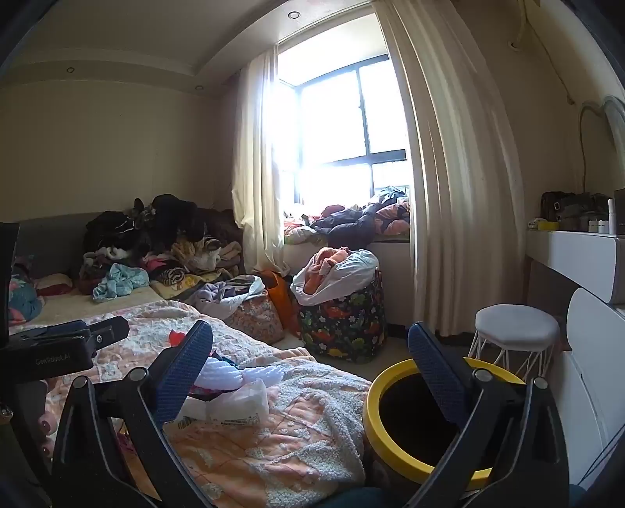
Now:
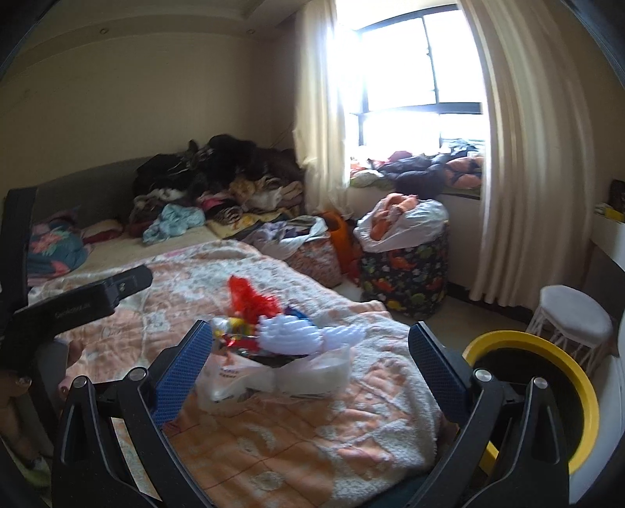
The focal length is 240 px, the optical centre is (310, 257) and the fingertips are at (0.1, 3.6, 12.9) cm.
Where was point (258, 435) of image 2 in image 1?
[197, 454]
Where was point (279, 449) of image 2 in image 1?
[215, 465]
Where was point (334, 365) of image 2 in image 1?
[250, 395]
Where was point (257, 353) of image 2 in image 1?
[193, 392]
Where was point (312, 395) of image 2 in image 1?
[236, 421]
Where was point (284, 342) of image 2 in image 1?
[209, 378]
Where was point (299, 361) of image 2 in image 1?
[225, 394]
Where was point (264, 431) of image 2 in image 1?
[202, 451]
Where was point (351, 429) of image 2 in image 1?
[276, 449]
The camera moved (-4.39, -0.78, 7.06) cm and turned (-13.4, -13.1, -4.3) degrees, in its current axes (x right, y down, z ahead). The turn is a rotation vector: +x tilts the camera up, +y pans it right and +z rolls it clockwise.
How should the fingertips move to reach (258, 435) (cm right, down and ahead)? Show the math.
Same point in image 1: (197, 454)
Lens distortion: too large to triangulate
Depth ≈ 18.7 cm
Right of the camera ≈ -5.2 cm
Down from the camera ≈ 17.7 cm
From the fingertips = (right, down, depth) - fingertips = (-5.2, 17.7, 18.7) - (0.1, 3.6, 12.9) = (-5.3, 14.1, 5.8) cm
Would the fingertips close on that exact spot? no
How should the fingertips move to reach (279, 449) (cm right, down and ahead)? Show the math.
Same point in image 1: (215, 465)
Lens distortion: too large to triangulate
Depth ≈ 17.6 cm
Right of the camera ≈ -3.0 cm
Down from the camera ≈ 18.6 cm
From the fingertips = (right, down, depth) - fingertips = (-3.0, 18.6, 17.6) - (0.1, 3.6, 12.9) = (-3.1, 15.0, 4.7) cm
Would the fingertips close on that exact spot? no
